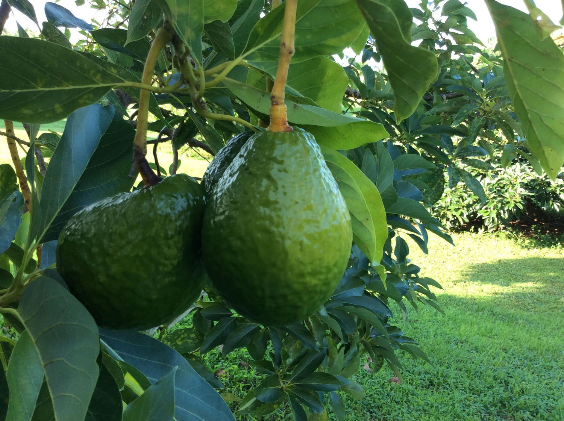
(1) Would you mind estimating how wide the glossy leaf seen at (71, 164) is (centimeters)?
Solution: 5.7 cm
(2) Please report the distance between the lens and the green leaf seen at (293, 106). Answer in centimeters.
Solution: 45.4 cm
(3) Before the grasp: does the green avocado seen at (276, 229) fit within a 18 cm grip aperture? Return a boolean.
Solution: true
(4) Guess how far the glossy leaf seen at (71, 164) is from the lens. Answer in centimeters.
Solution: 50.3 cm
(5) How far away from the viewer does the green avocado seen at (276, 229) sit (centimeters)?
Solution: 39.9 cm
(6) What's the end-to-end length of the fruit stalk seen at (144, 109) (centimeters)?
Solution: 11.3 cm
